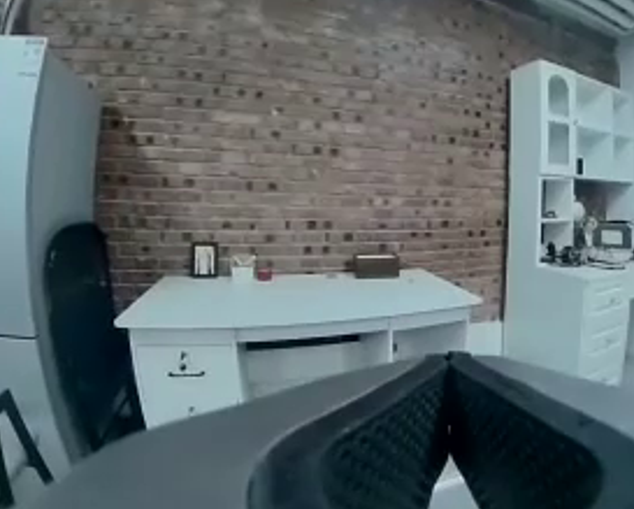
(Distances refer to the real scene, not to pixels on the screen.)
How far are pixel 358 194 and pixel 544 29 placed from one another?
1.688 m

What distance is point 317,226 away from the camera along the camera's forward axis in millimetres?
1645

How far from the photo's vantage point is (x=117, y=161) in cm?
146.4

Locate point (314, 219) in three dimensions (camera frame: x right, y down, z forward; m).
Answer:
(-0.014, -0.157, 1.640)

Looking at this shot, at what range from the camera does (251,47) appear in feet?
4.765

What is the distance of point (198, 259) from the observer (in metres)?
1.559

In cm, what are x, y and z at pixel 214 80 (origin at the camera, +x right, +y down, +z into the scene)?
(-47.8, -72.7, 145.9)

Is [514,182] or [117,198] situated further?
[514,182]

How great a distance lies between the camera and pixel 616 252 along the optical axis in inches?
55.16

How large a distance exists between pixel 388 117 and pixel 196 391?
4.542 feet

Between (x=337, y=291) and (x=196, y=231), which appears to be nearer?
(x=337, y=291)

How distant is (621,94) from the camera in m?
1.467

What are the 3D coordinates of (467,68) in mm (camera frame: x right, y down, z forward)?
(780, -1017, 1610)

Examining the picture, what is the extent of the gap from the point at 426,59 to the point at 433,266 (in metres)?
1.104

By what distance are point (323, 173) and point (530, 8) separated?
174.4 centimetres

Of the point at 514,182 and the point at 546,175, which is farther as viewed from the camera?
the point at 514,182

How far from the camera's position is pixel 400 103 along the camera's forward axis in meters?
1.598

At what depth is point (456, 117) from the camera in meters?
1.653

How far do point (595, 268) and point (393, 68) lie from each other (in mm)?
1462

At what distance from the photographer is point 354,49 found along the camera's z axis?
4.970 feet

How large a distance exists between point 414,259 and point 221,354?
1.036m
